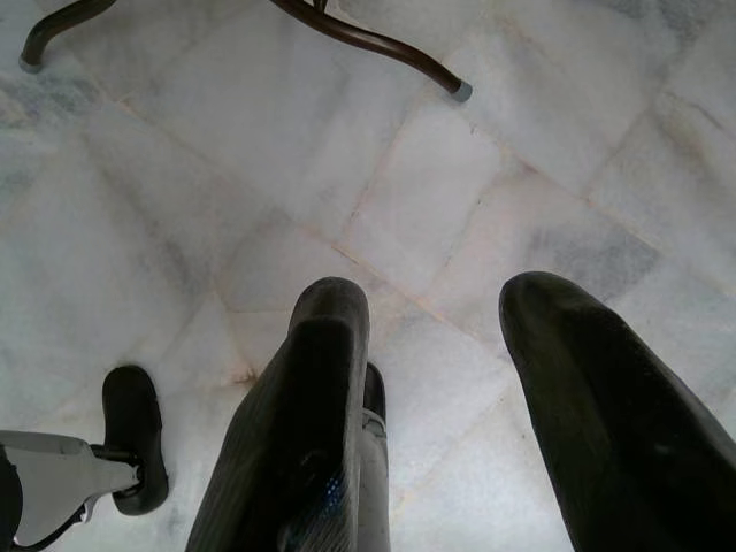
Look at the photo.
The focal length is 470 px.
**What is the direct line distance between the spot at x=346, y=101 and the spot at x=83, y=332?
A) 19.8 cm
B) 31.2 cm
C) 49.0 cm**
C) 49.0 cm

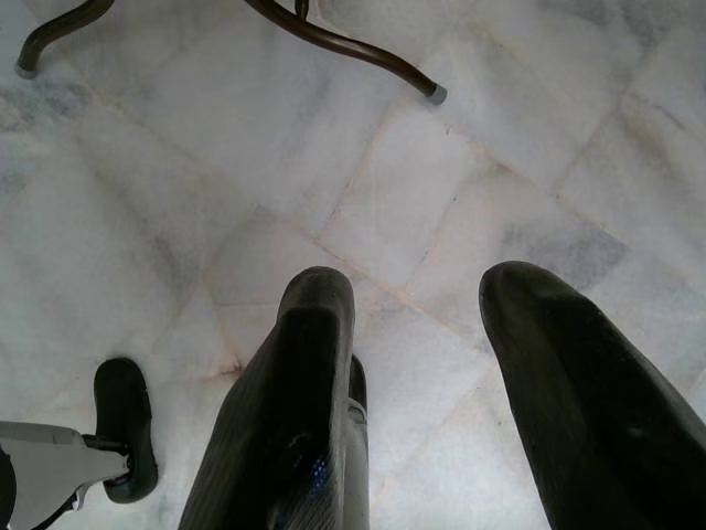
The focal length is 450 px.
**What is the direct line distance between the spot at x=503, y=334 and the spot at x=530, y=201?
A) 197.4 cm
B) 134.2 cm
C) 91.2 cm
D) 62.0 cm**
D) 62.0 cm

